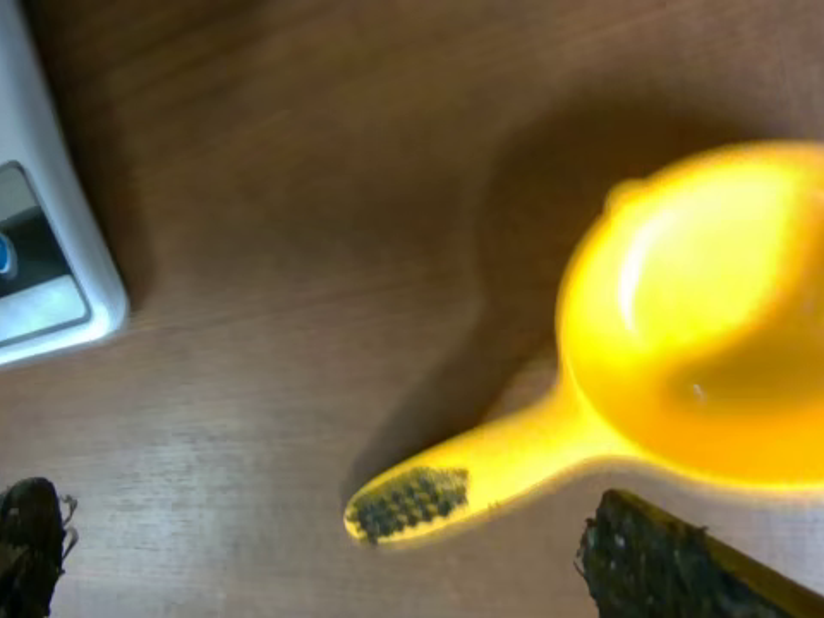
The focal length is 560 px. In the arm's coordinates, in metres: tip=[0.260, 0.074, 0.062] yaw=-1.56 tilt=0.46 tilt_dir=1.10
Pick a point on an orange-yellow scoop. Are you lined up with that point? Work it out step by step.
Orange-yellow scoop: pixel (720, 387)
Where the gripper would land: (434, 380)
Gap right in the image ≈ 0.066 m
Gap up in the image ≈ 0.012 m
Image right, in the arm's axes = (cos(yaw), sin(yaw)) = (cos(-1.56), sin(-1.56)) = (0.011, -1.000)
Image up, in the arm's axes = (-sin(yaw), cos(yaw)) = (1.000, 0.011)
Move = gap right * image right + gap up * image up = 0.066 * (0.011, -1.000) + 0.012 * (1.000, 0.011) = (0.013, -0.066) m
New position = tip + move = (0.260, 0.074) + (0.013, -0.066) = (0.273, 0.008) m
Distance to move = sqrt(0.013^2 + (-0.066)^2) = 0.067 m
Lined up (within 0.02 m)? 0.067 >= 0.02, so no
